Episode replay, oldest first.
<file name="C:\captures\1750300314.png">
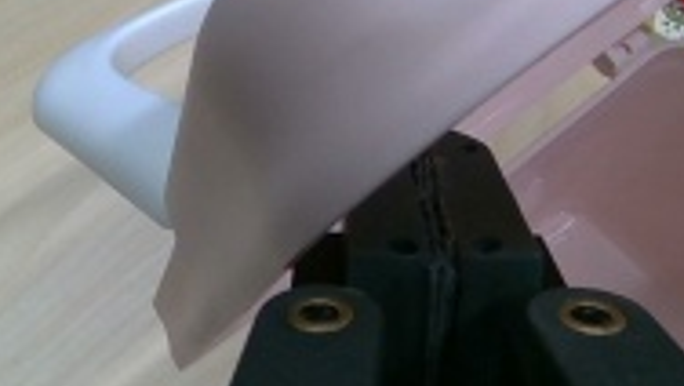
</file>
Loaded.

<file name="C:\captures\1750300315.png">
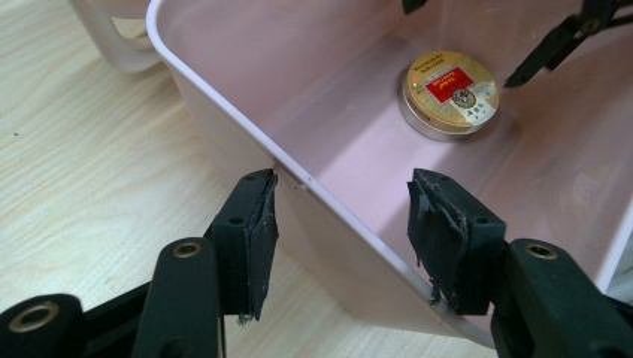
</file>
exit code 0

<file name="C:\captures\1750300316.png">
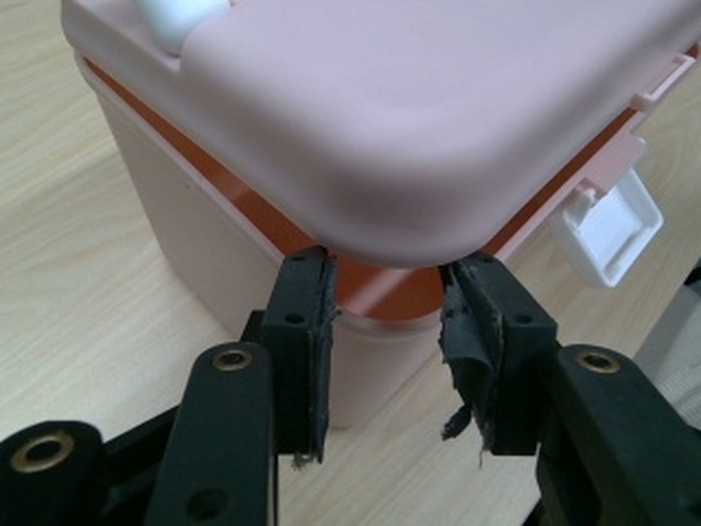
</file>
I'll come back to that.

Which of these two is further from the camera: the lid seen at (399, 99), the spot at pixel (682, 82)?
spot at pixel (682, 82)
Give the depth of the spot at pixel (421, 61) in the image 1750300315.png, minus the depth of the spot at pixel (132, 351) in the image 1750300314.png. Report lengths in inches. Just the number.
-3.3
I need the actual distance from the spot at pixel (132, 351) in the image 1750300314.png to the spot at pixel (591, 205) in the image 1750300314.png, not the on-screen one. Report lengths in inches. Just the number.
8.4
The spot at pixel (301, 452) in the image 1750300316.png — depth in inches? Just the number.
3.1
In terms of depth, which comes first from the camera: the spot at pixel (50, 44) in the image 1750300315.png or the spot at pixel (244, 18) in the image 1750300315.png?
spot at pixel (244, 18) in the image 1750300315.png
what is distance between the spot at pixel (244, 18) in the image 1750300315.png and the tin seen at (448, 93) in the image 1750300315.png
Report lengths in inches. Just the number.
6.0
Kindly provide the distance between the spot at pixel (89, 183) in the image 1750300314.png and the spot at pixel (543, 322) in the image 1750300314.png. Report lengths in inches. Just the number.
12.4
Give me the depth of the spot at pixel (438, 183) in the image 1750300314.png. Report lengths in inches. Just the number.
4.0
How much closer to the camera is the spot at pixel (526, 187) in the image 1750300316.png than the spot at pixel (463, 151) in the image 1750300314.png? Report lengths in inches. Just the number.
0.8
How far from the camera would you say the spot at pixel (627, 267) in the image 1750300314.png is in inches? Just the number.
14.5
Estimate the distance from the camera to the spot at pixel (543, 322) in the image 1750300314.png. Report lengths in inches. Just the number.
2.9
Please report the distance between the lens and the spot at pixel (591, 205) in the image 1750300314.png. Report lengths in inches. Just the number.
14.5
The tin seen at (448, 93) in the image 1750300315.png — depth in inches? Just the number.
9.2
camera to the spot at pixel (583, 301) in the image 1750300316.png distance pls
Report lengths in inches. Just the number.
11.0
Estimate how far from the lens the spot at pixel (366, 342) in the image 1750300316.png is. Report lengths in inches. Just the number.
4.2
